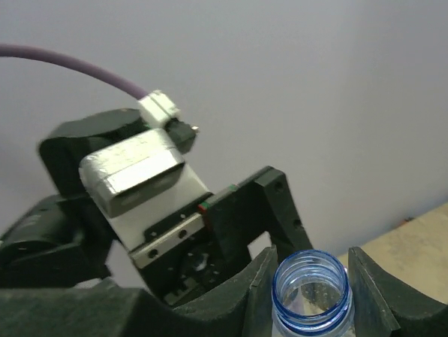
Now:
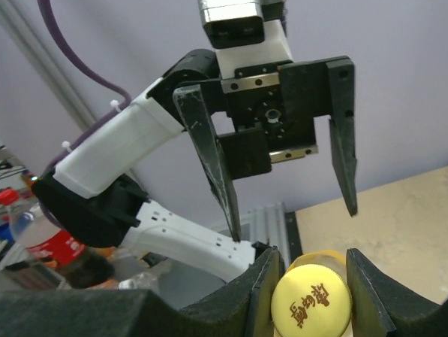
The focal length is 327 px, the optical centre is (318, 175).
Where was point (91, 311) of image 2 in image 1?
on the gripper
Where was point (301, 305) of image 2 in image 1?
moved
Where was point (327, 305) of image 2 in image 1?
moved
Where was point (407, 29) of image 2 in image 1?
[331, 104]
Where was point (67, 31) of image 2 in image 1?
out of view
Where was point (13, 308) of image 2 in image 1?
on the gripper
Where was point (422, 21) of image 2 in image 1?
[345, 95]
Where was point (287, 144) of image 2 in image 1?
hidden
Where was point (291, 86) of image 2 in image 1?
moved
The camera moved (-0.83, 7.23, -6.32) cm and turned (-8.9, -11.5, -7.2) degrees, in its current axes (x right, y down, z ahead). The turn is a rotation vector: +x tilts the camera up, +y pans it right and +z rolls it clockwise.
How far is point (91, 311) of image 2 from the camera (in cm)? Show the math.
Same point in image 1: it moves with the camera, so can't triangulate
Depth: about 3.2 cm
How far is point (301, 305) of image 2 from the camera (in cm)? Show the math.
Same point in image 1: it moved, so can't triangulate
Depth: about 10.8 cm
